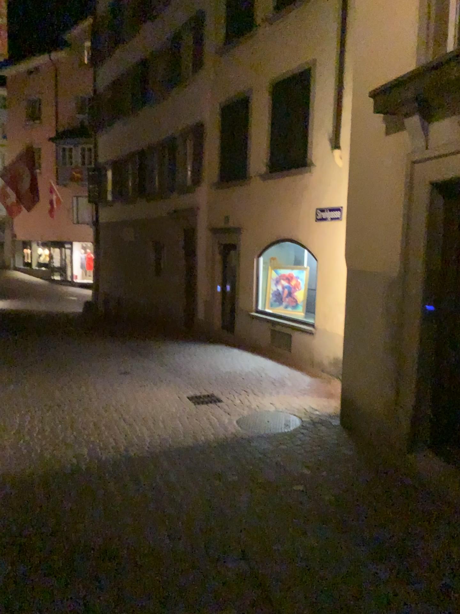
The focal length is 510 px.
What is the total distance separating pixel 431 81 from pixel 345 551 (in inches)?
128

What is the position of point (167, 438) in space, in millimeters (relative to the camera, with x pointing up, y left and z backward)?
(-1309, 580, -4844)

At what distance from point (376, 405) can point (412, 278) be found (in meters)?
1.26

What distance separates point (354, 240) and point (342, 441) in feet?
6.36

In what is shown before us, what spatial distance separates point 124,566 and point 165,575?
0.26 meters

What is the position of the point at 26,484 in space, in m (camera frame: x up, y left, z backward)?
(-1.39, 1.53, -3.87)

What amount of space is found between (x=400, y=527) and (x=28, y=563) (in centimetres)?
226

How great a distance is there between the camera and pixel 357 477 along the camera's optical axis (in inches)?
161

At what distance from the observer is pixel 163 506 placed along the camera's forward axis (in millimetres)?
3582

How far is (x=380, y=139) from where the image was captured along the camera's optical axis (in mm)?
4680

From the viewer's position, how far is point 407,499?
12.2ft

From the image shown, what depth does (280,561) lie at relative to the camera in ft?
9.48

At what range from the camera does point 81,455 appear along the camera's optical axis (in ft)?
14.6

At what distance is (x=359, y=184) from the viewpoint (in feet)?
16.0

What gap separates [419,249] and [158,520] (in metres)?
2.95

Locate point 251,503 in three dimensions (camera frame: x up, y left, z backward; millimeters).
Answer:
(-1436, -159, -3621)

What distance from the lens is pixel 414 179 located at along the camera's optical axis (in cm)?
430

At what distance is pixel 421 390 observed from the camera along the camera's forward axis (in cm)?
447
